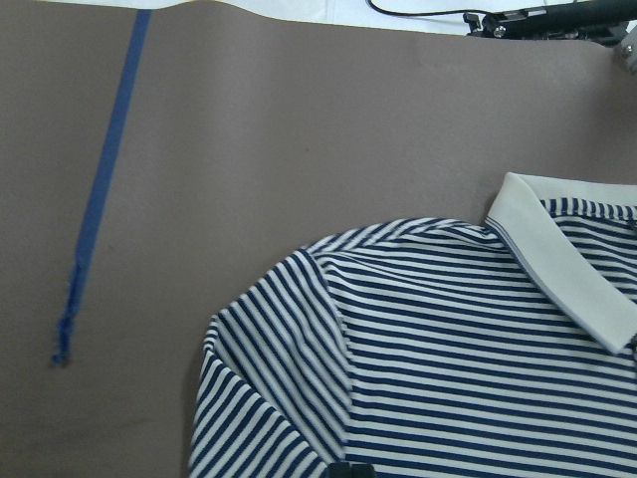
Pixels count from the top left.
What is the depth value of point (163, 157)? Round it. Answer: 29 centimetres
Figure out whether point (522, 58) or point (165, 119) is nearer the camera. Answer: point (165, 119)
Is point (575, 45) nearer to the point the photo was taken from than point (453, 247)? Reply YES or NO. Answer: NO
So how far away from us is point (260, 169) in this picture? Round it. Answer: 29 centimetres
What's the depth of point (603, 150) in this frame? Round it. Answer: 32 centimetres
I'd like to know the distance between point (165, 119) and point (522, 58). Round it. Answer: 27 centimetres
